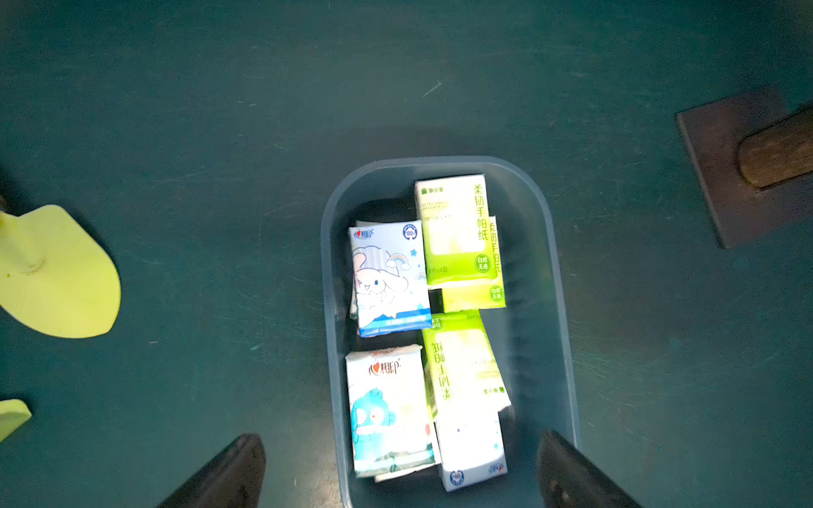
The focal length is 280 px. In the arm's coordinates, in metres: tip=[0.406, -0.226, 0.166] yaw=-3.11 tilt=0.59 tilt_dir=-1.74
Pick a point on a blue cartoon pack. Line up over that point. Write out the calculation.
Blue cartoon pack: pixel (391, 290)
Going straight down, the gripper lands at: (382, 370)
Offset right in the image ≈ 0.007 m
Offset up in the image ≈ 0.051 m
Image right, in the arm's axes = (cos(yaw), sin(yaw)) = (cos(-3.11), sin(-3.11)) = (-1.000, -0.032)
Image up, in the arm's axes = (-sin(yaw), cos(yaw)) = (0.032, -1.000)
Move = offset right · image right + offset up · image up = 0.007 · (-1.000, -0.032) + 0.051 · (0.032, -1.000) = (-0.005, -0.051) m
Target = tip + move = (0.406, -0.226) + (-0.005, -0.051) = (0.401, -0.277) m
Length of the move = √((-0.005)² + (-0.051)²) = 0.051 m
Already lined up (within 0.02 m)? 0.051 ≥ 0.02, so no
